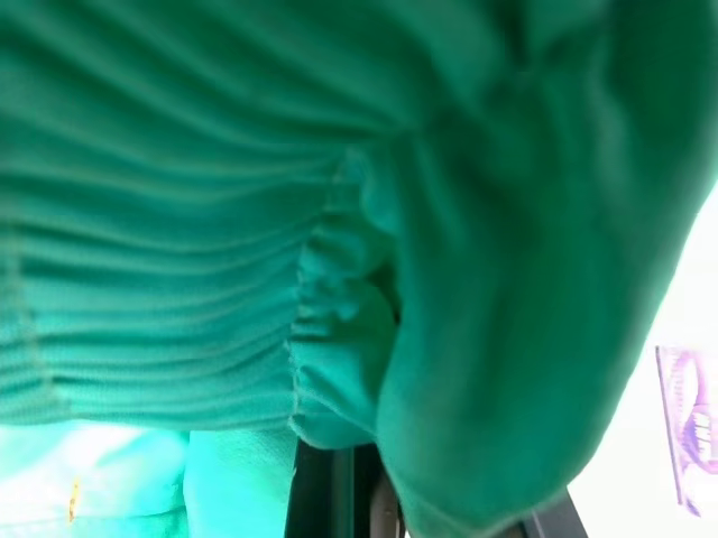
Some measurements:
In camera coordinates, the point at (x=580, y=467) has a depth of 2.9in.
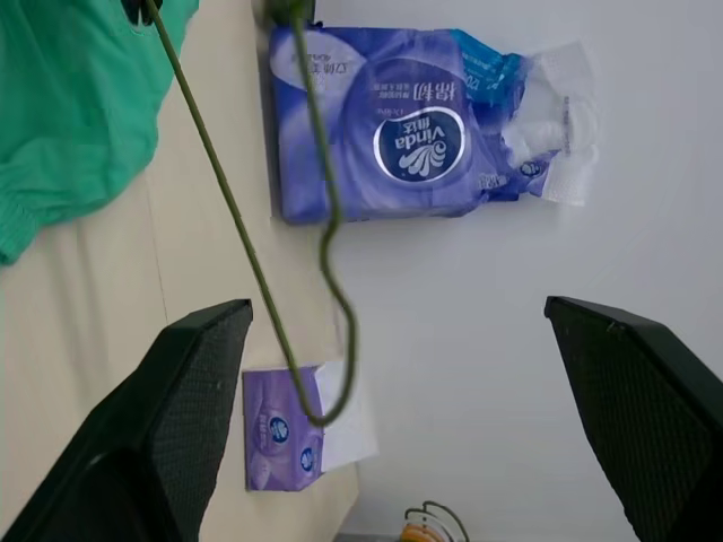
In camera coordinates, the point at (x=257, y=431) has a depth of 17.2in.
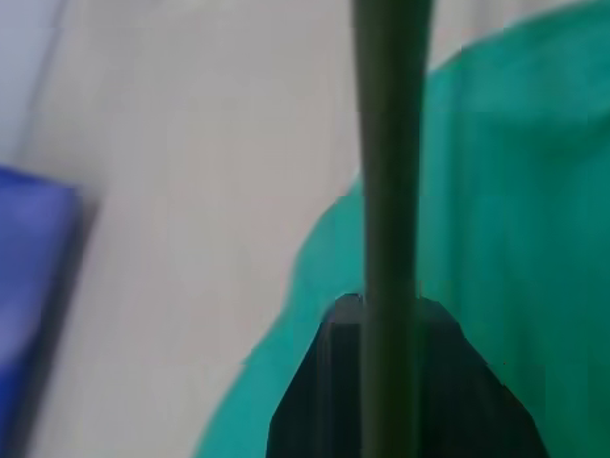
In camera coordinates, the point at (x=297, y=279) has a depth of 8.2in.
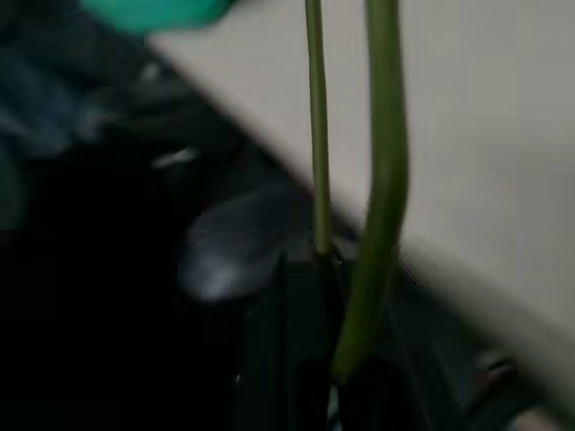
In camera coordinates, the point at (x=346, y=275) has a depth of 3.1in.
